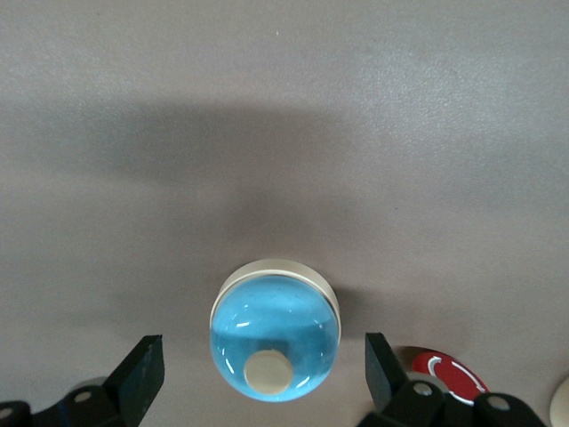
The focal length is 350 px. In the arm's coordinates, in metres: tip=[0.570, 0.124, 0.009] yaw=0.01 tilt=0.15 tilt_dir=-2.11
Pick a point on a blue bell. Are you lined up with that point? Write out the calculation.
Blue bell: pixel (275, 329)
Going straight down, the gripper lands at: (263, 340)
Gap right in the picture ≈ 0.008 m
Gap up in the picture ≈ 0.018 m
Picture right, in the arm's axes = (cos(yaw), sin(yaw)) = (cos(0.01), sin(0.01)) = (1.000, 0.010)
Picture up, in the arm's axes = (-sin(yaw), cos(yaw)) = (-0.010, 1.000)
Move = gap right × picture right + gap up × picture up = 0.008 × (1.000, 0.010) + 0.018 × (-0.010, 1.000) = (0.008, 0.018) m
New position = tip + move = (0.570, 0.124) + (0.008, 0.018) = (0.578, 0.142) m
Length of the move = √(0.008² + 0.018²) = 0.01970 m
Lined up (within 0.02 m)? 0.01970 < 0.02, so yes
